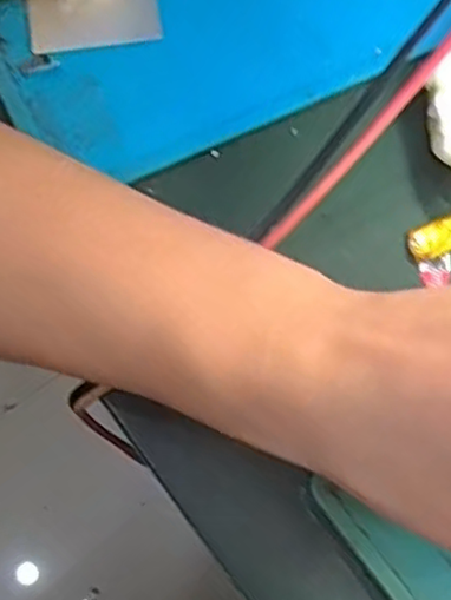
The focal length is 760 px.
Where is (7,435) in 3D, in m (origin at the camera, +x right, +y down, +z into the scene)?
(-0.287, 0.186, 1.043)

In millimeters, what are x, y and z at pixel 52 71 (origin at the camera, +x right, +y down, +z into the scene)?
(-58, -77, 287)

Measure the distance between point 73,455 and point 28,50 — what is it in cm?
82.4

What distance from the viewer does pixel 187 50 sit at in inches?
11.27

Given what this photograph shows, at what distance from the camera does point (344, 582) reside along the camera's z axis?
0.736 ft

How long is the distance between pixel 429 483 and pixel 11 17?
0.717ft

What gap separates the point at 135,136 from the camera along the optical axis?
283mm

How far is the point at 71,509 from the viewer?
3.394 feet

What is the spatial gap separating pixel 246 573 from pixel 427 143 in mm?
157

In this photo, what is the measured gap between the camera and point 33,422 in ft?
3.437

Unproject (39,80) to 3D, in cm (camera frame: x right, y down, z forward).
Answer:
(-6.2, -7.4, 28.6)

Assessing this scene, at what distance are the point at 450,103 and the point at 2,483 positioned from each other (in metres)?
0.923

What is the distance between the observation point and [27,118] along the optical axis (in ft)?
0.915

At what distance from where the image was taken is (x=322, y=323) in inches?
7.96

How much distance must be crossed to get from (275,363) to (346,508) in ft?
0.204

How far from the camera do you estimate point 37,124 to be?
0.279 metres

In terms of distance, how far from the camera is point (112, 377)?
0.727 ft
